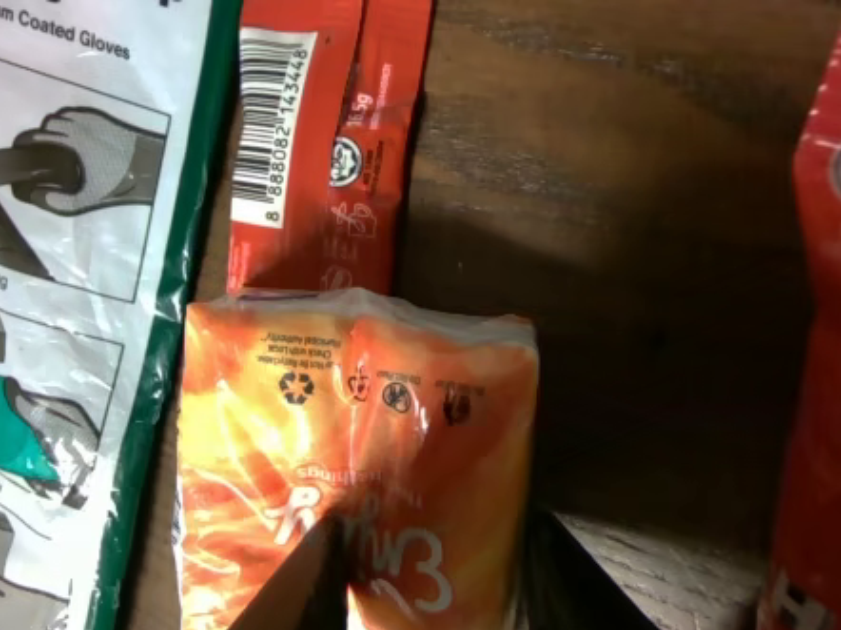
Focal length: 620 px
[request] I want to point straight at the orange packet at (360,396). In my camera view, up or down?
[reply] up
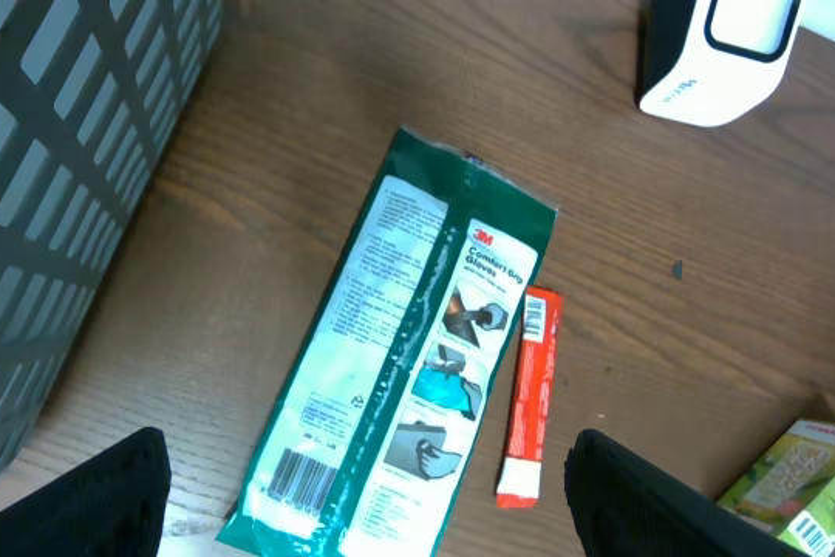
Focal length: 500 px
[request] I want to point straight at the small carton at (790,495). In my camera view, up or down?
[reply] down
